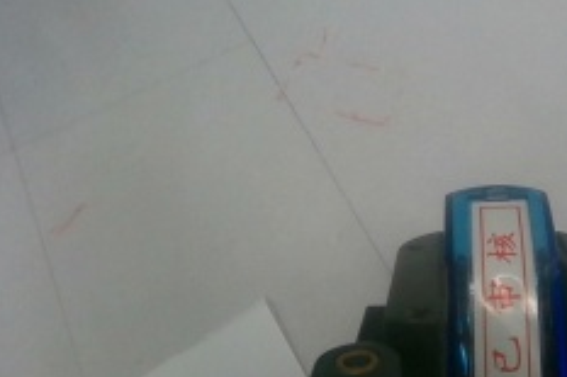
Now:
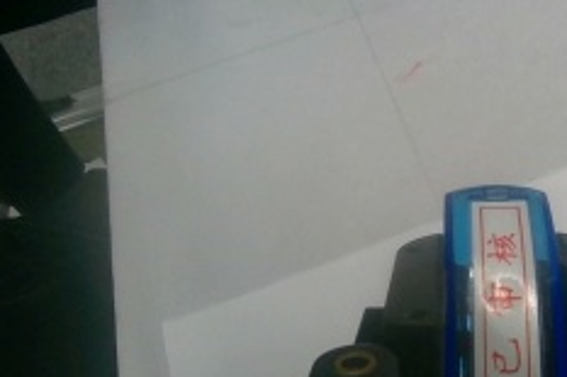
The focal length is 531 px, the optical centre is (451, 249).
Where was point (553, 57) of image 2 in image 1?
[229, 183]
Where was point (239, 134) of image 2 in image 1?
out of view
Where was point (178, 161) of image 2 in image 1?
out of view
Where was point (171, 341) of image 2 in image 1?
out of view
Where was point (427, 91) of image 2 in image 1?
[87, 242]
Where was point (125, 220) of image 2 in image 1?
out of view
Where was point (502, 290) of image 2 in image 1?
moved
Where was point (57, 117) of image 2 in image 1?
out of view
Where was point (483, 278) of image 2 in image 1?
moved
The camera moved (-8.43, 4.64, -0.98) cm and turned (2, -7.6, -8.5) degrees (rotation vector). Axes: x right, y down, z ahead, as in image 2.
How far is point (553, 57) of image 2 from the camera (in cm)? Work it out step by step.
Same point in image 1: (229, 183)
Lens distortion: small
Without the rotation = (229, 183) rotated by (-2, 7.6, 8.5) degrees = (318, 179)
Parallax in x = 318 − 553 = -235 px
Pixels from centre = 318 − 451 = -133 px
Depth = (focal length × move right − pixels from centre × move ahead) ÷ parallax = (531 × (-8.43) − (-133) × (-0.98)) ÷ (-235) = (-4476.33 − 130.34) ÷ (-235) = -4606.67 ÷ (-235) = 19.6 cm
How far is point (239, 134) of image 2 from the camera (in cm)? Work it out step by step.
Same point in image 1: out of view, so can't triangulate
Estimated depth ≈ 19.4 cm
